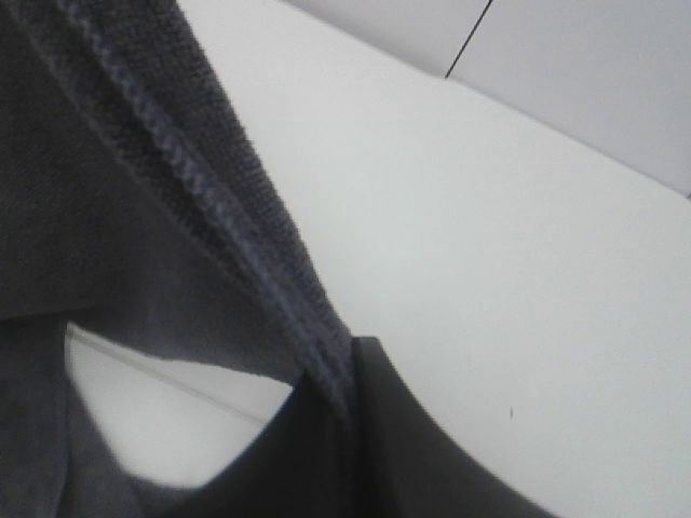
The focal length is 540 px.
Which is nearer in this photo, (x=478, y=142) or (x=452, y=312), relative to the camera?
(x=452, y=312)

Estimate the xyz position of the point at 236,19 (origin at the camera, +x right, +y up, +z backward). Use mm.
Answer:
(-118, 239, -589)

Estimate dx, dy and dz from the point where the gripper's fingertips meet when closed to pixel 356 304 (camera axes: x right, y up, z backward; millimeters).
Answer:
(9, -21, -314)

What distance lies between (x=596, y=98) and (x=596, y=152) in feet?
0.294

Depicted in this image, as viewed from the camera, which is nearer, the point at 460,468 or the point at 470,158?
the point at 460,468

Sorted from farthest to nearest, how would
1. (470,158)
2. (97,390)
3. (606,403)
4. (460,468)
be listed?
(470,158), (606,403), (97,390), (460,468)

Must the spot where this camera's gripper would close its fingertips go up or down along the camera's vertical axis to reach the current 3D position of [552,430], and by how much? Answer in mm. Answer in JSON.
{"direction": "down", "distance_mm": 118}

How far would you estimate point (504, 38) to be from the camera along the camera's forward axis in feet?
1.822

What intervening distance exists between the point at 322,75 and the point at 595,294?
354 mm

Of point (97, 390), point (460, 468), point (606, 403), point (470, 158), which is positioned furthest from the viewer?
point (470, 158)

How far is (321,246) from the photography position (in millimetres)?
456

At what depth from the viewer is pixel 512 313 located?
47.8 centimetres

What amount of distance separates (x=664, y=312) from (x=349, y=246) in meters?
0.325

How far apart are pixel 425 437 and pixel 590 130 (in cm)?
59.0

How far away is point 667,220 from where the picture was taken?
0.622 metres

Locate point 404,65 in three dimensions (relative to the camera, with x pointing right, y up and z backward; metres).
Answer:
(0.068, 0.203, -0.629)

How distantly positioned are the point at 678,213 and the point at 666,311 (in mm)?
160

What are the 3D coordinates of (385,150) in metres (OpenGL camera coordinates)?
(0.040, 0.091, -0.544)

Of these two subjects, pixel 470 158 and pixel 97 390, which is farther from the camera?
pixel 470 158

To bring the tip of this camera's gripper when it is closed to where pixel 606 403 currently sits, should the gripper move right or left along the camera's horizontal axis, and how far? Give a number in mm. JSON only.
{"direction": "right", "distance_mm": 217}

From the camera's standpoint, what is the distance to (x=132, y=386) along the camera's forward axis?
35.1cm

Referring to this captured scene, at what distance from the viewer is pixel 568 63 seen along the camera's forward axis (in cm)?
55.1

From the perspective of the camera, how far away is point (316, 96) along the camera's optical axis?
1.826ft

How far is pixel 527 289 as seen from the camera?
498 mm

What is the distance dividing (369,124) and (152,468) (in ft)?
1.223

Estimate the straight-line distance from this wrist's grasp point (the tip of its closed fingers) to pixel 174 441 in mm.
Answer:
258

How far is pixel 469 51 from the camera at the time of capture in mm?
576
